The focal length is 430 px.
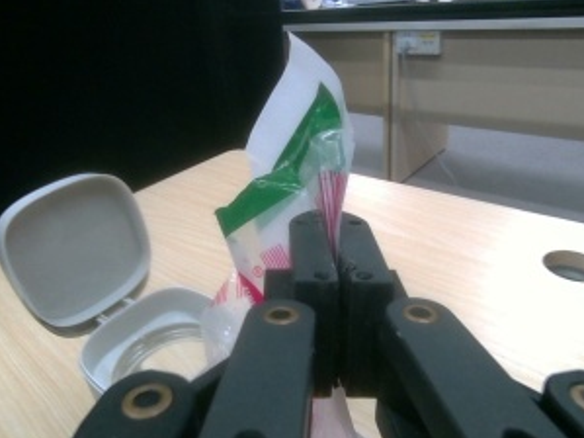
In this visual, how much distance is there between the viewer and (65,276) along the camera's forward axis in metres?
0.22

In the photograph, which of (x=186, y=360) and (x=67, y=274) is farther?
(x=186, y=360)

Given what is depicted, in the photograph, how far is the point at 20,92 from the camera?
32.27 inches

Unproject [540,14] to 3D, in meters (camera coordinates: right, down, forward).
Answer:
(0.611, -0.503, 1.043)

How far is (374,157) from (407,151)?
26.6 centimetres

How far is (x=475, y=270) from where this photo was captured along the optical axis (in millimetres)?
401

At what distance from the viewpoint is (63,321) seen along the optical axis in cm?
22.4

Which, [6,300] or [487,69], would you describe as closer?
[6,300]

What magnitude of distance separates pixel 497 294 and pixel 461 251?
6.7 centimetres

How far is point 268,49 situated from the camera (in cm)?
140.6

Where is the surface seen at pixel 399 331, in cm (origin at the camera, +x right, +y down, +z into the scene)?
(1.7, 1.7, 6.6)

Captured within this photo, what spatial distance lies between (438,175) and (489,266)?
5.836 ft

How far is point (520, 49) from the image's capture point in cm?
142.8

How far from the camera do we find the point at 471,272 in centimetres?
39.9

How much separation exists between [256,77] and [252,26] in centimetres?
15.4

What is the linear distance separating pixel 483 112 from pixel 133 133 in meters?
1.26

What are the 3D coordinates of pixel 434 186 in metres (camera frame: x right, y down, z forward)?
(0.660, -0.150, 1.975)

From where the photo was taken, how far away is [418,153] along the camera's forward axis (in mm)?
2061

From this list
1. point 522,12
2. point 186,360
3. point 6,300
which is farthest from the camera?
point 522,12

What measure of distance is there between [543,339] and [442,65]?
4.932ft

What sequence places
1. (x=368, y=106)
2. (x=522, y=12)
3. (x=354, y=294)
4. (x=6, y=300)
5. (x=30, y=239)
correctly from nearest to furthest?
(x=354, y=294), (x=30, y=239), (x=6, y=300), (x=522, y=12), (x=368, y=106)

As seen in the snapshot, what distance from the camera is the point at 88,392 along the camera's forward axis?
32.2 centimetres

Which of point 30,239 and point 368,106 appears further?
point 368,106
